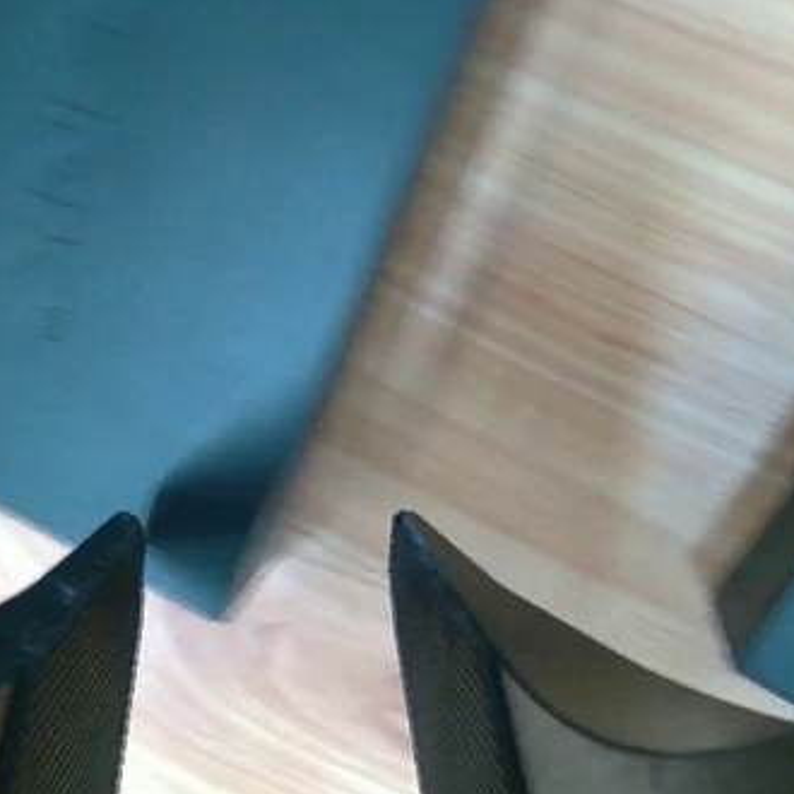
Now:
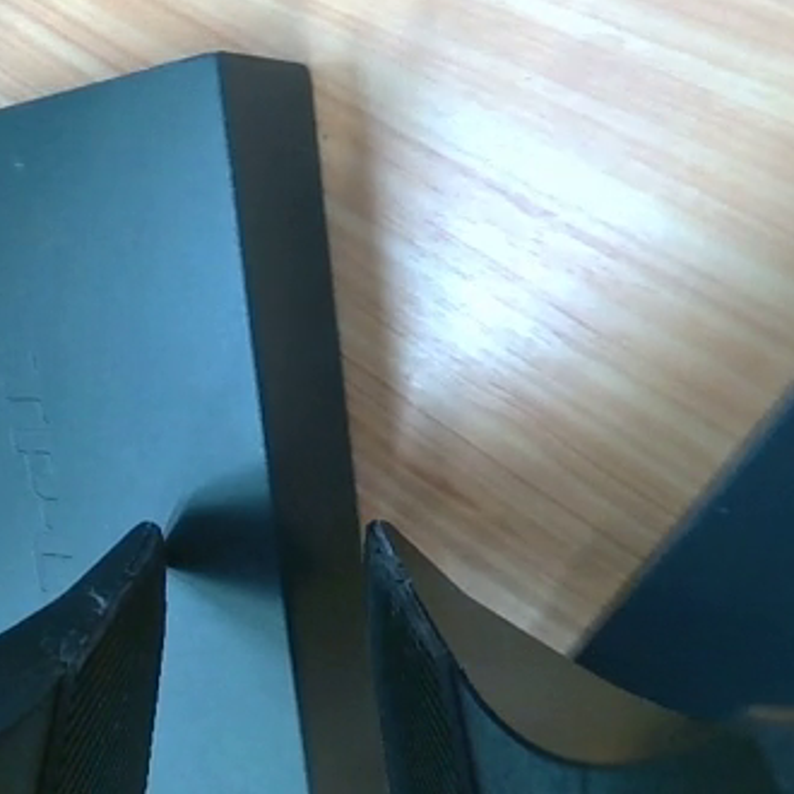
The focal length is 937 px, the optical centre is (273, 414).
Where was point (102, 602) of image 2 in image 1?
on the gripper
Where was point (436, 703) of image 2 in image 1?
on the gripper
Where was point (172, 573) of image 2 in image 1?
moved
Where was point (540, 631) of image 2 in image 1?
[755, 476]
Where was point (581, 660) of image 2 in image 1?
on the gripper
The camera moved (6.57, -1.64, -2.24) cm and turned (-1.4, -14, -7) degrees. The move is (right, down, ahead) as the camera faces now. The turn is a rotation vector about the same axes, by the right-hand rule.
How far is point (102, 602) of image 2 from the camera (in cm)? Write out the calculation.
In image 1: it moves with the camera, so can't triangulate
Depth by eye: about 10.5 cm
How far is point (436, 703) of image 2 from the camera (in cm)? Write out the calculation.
In image 1: it moves with the camera, so can't triangulate
Depth by eye: about 8.7 cm
